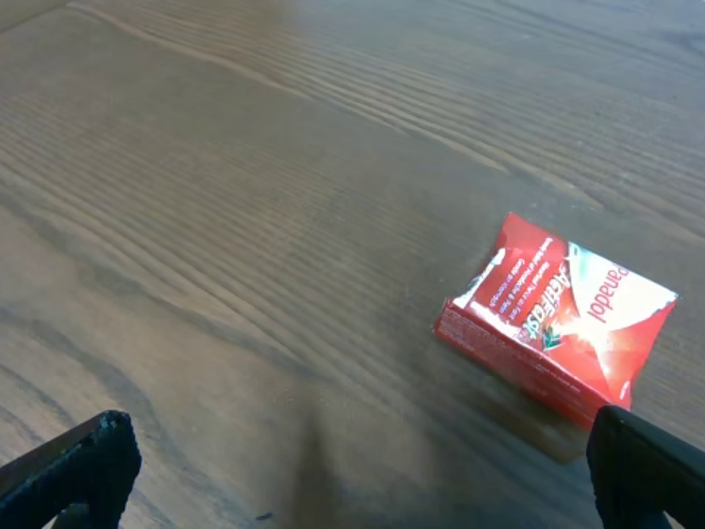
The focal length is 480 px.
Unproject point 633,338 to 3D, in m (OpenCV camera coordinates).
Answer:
(0.118, 0.031, 0.200)

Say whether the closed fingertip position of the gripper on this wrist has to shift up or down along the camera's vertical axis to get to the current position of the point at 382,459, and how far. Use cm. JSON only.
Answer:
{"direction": "down", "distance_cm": 4.8}

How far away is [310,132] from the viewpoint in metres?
0.333

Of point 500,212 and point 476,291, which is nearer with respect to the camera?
point 476,291

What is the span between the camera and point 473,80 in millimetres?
374

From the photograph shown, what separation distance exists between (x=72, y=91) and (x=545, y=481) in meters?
0.405

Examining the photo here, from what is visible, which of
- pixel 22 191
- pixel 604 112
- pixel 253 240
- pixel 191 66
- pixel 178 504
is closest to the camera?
pixel 178 504

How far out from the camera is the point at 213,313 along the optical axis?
0.243m

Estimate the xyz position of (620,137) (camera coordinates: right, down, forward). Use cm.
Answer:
(18.8, -8.9, 33.2)

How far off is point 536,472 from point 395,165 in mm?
196

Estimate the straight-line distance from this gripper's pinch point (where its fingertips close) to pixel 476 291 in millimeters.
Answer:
130

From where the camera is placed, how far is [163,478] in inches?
7.67

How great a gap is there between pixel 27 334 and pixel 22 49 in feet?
0.980

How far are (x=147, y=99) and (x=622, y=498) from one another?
0.377 metres

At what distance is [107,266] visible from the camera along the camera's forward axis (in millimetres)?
261

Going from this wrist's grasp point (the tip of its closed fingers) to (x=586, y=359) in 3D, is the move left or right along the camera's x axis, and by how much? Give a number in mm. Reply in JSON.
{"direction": "right", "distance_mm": 97}

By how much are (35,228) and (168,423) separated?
0.509 feet

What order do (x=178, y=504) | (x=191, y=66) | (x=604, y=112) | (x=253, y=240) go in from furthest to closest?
(x=191, y=66) → (x=604, y=112) → (x=253, y=240) → (x=178, y=504)

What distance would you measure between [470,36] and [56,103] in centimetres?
34.1

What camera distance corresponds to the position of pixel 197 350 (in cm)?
23.1

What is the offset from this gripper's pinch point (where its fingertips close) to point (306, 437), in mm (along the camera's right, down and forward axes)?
(-19, 41, 111)

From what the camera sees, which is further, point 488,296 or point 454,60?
point 454,60

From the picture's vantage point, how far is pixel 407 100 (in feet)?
1.170

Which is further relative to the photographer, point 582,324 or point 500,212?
point 500,212

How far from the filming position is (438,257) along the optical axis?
0.874ft

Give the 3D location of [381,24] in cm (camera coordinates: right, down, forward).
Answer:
(2.6, -21.6, 42.8)

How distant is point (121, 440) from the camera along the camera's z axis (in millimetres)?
90
